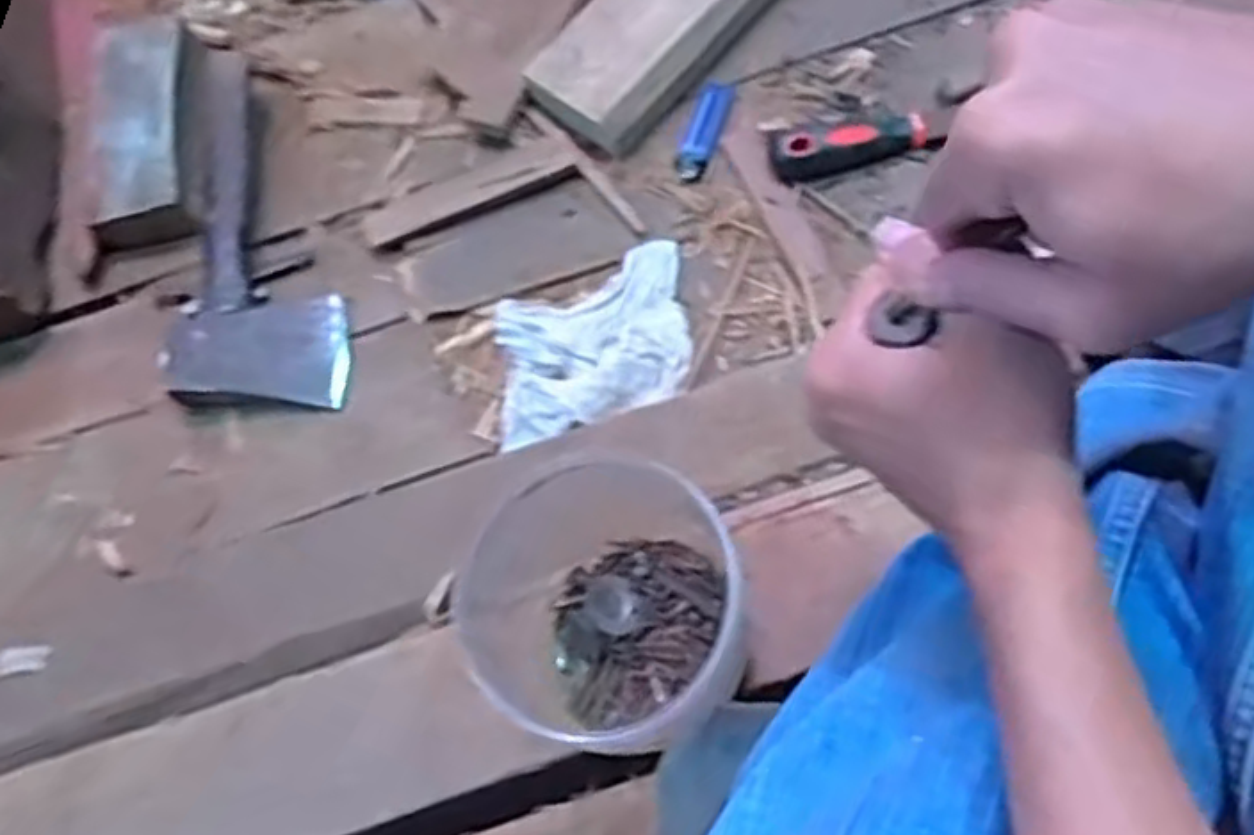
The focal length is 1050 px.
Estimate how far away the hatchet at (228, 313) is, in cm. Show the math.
Opposite edges: (239, 53), (189, 405)
Real size ~ 24.4 cm
Size in the image = sqrt((239 - 189)**2 + (405 - 53)**2) = 356 px
Distance = focal length * real size / size in the image = 1050 * 24.4 / 356 = 72.0 cm
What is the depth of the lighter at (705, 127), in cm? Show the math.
Opposite edges: (723, 83), (682, 183)
Real size ~ 7.6 cm
Size in the image = sqrt((723 - 682)**2 + (183 - 83)**2) = 108 px
Distance = focal length * real size / size in the image = 1050 * 7.6 / 108 = 73.9 cm
